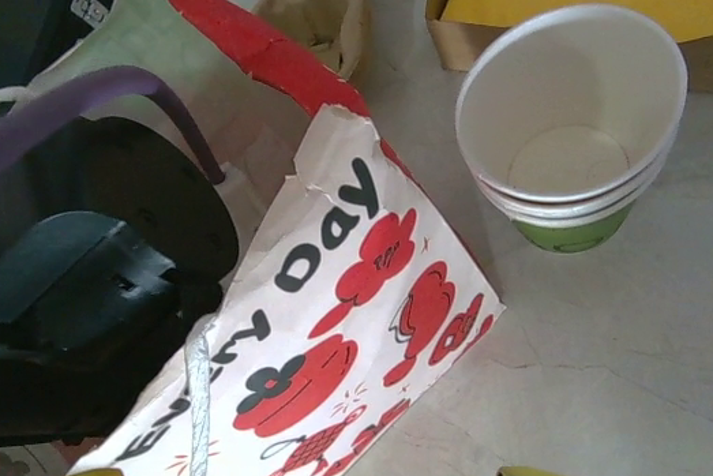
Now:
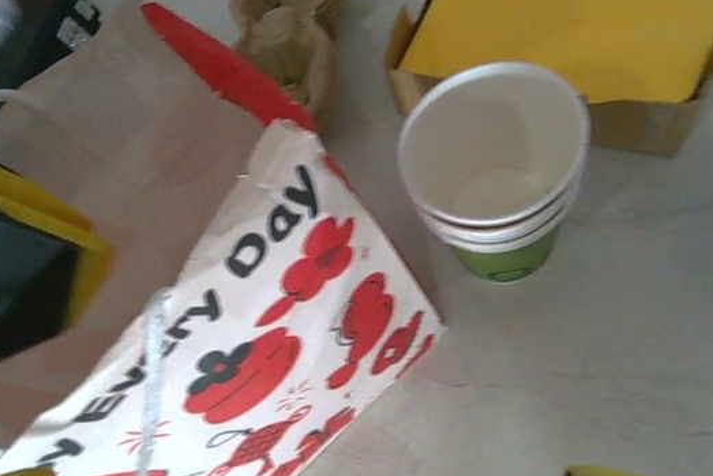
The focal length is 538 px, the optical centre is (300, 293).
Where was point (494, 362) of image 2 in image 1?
[561, 340]
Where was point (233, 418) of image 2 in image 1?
[286, 428]
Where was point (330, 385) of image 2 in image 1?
[387, 382]
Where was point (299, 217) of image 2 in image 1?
[356, 219]
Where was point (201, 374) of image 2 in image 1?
[250, 392]
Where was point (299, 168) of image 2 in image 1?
[354, 162]
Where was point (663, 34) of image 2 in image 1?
out of view
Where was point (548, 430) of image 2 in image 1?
[625, 413]
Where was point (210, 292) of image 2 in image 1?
[258, 312]
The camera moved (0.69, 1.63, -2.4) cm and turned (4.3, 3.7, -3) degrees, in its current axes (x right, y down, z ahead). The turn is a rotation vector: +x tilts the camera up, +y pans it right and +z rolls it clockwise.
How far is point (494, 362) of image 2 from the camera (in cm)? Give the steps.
Same point in image 1: (561, 340)
Lens distortion: small
Without the rotation = (561, 340) rotated by (-4.3, -3.7, 3) degrees = (518, 392)
Parallax in y = 392 − 362 = 30 px
Pixels from centre = 392 − 293 = 99 px
Depth = (focal length × move down − pixels from centre × move ahead) ÷ parallax = (538 × 1.63 − 99 × (-2.4)) ÷ 30 = (876.94 − (-237.6)) ÷ 30 = 1114.54 ÷ 30 = 37.2 cm
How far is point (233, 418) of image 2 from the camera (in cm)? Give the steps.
Same point in image 1: (286, 428)
Lens distortion: small
Without the rotation = (286, 428) rotated by (-4.3, -3.7, 3) degrees = (242, 471)
Parallax in y = 471 − 418 = 53 px
Pixels from centre = 471 − 293 = 178 px
Depth = (focal length × move down − pixels from centre × move ahead) ÷ parallax = (538 × 1.63 − 178 × (-2.4)) ÷ 53 = (876.94 − (-427.2)) ÷ 53 = 1304.14 ÷ 53 = 24.6 cm
